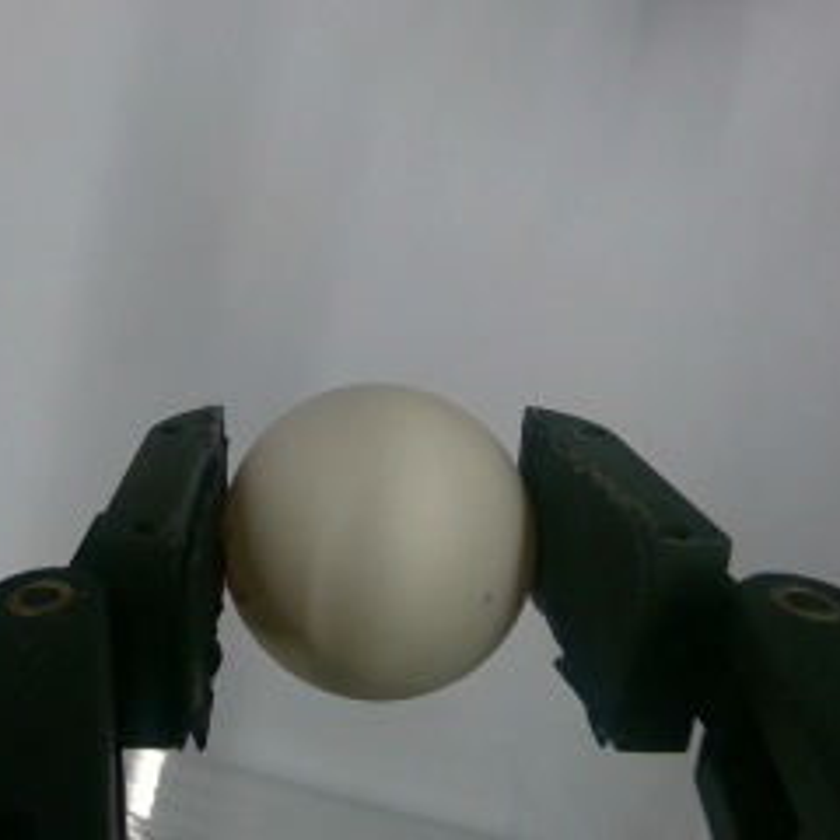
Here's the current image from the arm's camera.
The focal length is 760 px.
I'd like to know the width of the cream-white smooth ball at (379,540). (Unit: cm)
3.5 cm
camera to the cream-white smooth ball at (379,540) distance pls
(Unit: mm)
75 mm
